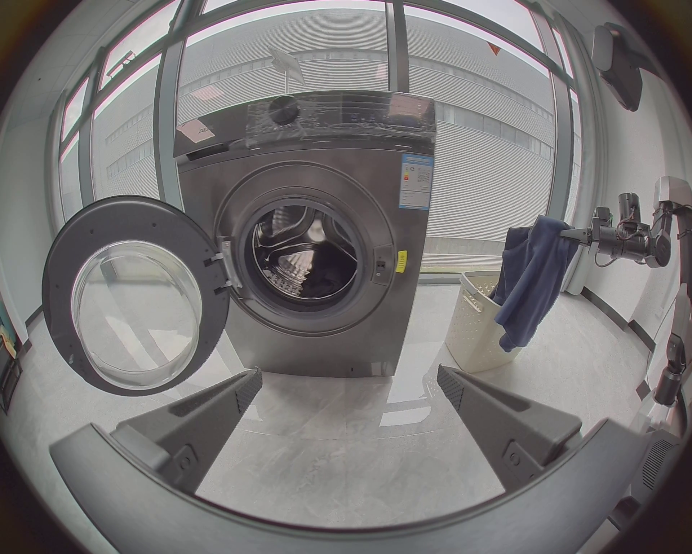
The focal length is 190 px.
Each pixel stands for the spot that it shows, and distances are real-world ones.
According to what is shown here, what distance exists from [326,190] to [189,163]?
0.335 m

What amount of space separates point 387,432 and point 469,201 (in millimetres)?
1381

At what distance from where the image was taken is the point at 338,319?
51.6 cm

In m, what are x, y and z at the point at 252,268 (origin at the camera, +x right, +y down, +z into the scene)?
(-0.259, -0.021, 0.484)

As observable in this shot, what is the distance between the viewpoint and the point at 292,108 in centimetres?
26.5

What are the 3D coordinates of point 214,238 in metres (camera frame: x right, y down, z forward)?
(-0.329, -0.094, 0.407)

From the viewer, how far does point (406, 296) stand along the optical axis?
0.470 meters

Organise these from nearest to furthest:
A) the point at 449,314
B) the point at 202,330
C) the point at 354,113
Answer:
1. the point at 354,113
2. the point at 202,330
3. the point at 449,314

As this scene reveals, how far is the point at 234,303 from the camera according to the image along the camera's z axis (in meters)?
0.494

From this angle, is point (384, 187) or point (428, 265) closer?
point (384, 187)

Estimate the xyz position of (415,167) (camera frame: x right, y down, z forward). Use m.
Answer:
(0.139, -0.215, 0.328)

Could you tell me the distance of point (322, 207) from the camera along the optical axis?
0.372 metres

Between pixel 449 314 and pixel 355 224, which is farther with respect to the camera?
pixel 449 314

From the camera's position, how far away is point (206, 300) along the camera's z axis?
0.386m

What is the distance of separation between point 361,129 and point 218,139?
29.1 cm

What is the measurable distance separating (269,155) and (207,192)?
6.97 inches

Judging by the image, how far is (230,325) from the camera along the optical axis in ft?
1.769

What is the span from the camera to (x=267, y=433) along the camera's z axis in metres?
0.455

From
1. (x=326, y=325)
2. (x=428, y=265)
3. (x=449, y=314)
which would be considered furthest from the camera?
(x=428, y=265)

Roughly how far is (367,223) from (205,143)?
1.300ft

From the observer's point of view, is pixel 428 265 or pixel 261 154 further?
pixel 428 265

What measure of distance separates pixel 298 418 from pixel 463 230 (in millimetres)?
1450

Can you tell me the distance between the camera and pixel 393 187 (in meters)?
0.348
